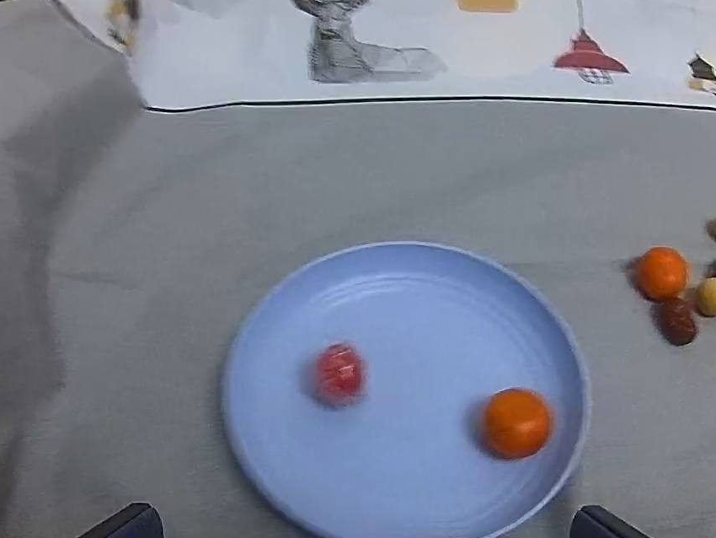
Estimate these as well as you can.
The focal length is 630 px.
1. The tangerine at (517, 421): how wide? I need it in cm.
roughly 3.6 cm
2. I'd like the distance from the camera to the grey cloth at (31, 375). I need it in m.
roughly 0.328 m
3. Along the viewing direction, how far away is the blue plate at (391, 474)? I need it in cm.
roughly 32.4 cm
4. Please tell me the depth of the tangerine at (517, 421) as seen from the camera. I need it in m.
roughly 0.314 m
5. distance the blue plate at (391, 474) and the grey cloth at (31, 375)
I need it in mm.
roughly 215 mm
